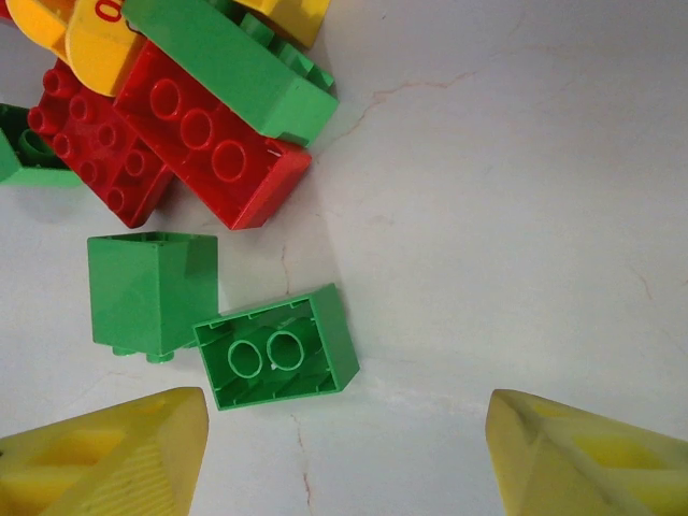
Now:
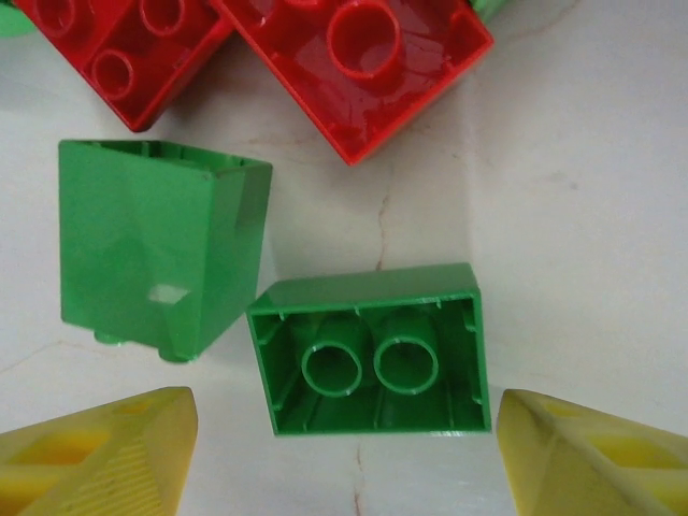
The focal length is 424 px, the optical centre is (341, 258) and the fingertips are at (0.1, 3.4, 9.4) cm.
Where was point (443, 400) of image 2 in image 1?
[314, 373]
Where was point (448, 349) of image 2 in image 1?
[318, 340]
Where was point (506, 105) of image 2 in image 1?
[340, 179]
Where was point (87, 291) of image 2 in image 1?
[106, 323]
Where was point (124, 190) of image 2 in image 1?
[119, 261]
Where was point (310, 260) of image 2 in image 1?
[248, 294]
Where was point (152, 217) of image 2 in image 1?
[134, 274]
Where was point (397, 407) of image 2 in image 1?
[288, 382]
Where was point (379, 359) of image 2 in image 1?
[269, 348]
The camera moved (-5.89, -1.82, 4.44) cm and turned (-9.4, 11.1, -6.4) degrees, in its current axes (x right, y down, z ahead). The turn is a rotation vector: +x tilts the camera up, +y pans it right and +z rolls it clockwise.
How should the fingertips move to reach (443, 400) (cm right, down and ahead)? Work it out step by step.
Same point in image 1: (314, 373)
Lens distortion: small
Corrected for the turn = (314, 373) rotated by (9.4, -11.1, 6.4) degrees = (222, 295)
Shift in x = 222 − 443 = -221 px
Pixels from centre = 222 − 341 = -119 px
Depth = (focal length × move right − pixels from centre × move ahead) / shift = (424 × (-5.89) − (-119) × 4.44) / (-221) = (-2497.36 − (-528.36)) / (-221) = -1969 / (-221) = 8.9 cm
Right of the camera = (x − centre x) × depth / focal length = (443 − 341) × 8.9 / 424 = 2.1 cm
Down from the camera = (y − centre y) × depth / focal length = (400 − 258) × 8.9 / 424 = 3.0 cm
Offset = (right, down, depth) − fingertips = (2.1, 3.0, 8.9) − (0.1, 3.4, 9.4) = (2.0, -0.4, -0.5) cm
Between the fingers? maybe
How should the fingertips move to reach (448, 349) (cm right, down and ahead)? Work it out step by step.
Same point in image 1: (318, 340)
Lens distortion: small
Corrected for the turn = (318, 340) rotated by (9.4, -11.1, 6.4) degrees = (229, 263)
Shift in x = 229 − 448 = -219 px
Pixels from centre = 229 − 341 = -112 px
Depth = (focal length × move right − pixels from centre × move ahead) / shift = (424 × (-5.89) − (-112) × 4.44) / (-219) = (-2497.36 − (-497.28)) / (-219) = -2000.08 / (-219) = 9.1 cm
Right of the camera = (x − centre x) × depth / focal length = (448 − 341) × 9.1 / 424 = 2.3 cm
Down from the camera = (y − centre y) × depth / focal length = (349 − 258) × 9.1 / 424 = 2.0 cm
Offset = (right, down, depth) − fingertips = (2.3, 2.0, 9.1) − (0.1, 3.4, 9.4) = (2.2, -1.4, -0.3) cm
Between the fingers? maybe
